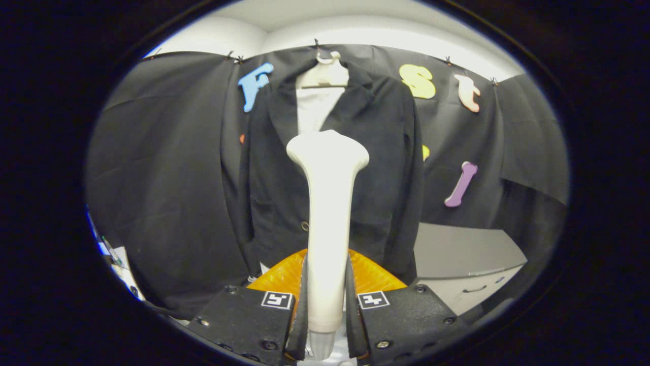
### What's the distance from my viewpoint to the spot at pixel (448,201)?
0.705 m.

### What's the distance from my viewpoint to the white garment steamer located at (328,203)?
0.132 m.

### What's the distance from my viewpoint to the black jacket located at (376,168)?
0.311 m.

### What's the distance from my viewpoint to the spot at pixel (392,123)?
0.294 m.

